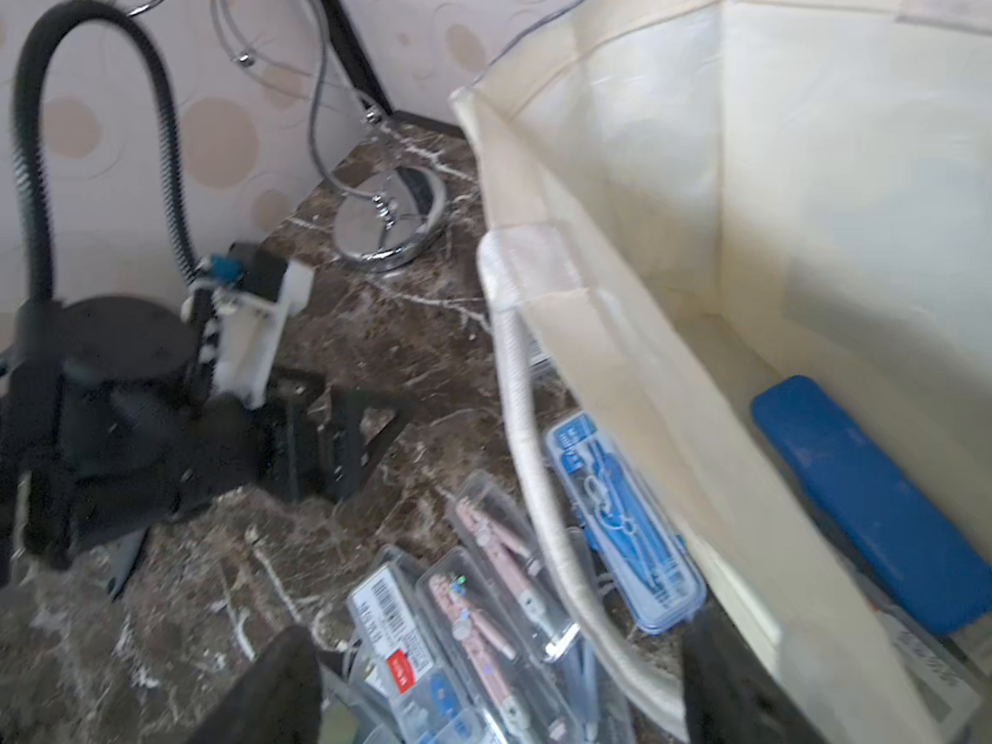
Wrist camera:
Question: am i left of the blue case seen at (x=914, y=549)
Answer yes or no.
Answer: Yes.

Question: How far in the gripper's pointing direction does the blue case seen at (x=914, y=549) lie beyond the fingertips? Give it in cm.
Answer: 18.1 cm forward.

